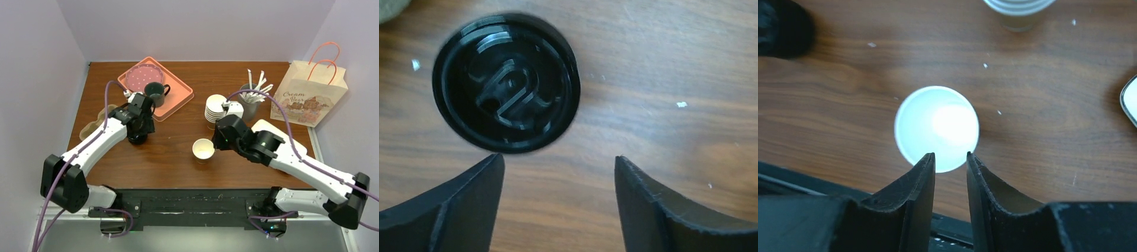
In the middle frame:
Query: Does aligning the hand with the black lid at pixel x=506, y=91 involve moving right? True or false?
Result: False.
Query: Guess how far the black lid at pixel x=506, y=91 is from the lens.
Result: Roughly 18.7 centimetres.
